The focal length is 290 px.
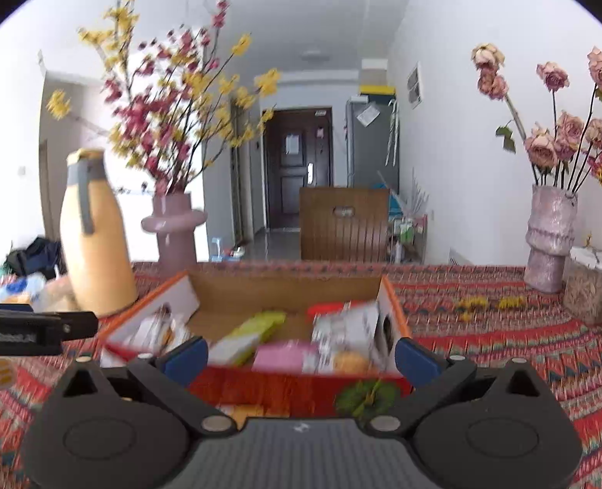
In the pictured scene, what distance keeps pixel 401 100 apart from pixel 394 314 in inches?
114.04

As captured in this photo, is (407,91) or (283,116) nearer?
(407,91)

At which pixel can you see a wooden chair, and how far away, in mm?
(344, 225), 1243 mm

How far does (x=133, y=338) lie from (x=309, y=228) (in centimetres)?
103.1

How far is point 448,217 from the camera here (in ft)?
5.088

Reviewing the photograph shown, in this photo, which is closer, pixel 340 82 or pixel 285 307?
pixel 285 307

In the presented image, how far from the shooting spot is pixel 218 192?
319.1 cm

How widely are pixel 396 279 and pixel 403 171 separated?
243.8 centimetres

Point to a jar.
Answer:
[589,286]

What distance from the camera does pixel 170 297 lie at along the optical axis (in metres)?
0.400

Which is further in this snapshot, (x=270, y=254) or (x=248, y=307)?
(x=270, y=254)

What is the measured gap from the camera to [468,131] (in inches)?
46.18

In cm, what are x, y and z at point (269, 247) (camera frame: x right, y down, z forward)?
(-42.4, 4.5, 388.9)

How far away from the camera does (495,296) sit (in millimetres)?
473

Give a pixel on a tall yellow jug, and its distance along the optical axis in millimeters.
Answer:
[95,240], 411 millimeters

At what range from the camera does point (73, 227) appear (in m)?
0.392

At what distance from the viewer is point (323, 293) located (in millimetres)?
437

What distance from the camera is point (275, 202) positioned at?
16.329 feet

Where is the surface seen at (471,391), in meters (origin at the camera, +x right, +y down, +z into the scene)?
(0.053, 0.044, 0.069)

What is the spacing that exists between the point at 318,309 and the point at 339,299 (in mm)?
41
